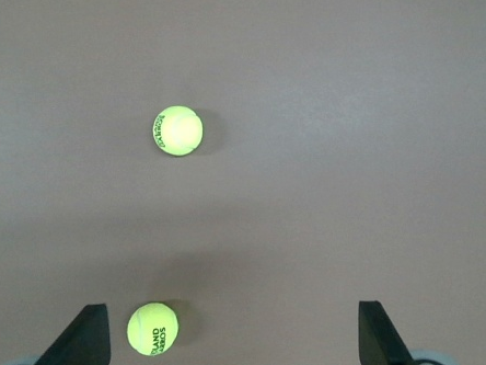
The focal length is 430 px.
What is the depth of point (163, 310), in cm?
58.4
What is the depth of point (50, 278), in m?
0.61
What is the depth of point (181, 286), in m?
0.62
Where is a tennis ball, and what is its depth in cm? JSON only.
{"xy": [153, 326], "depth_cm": 55.8}
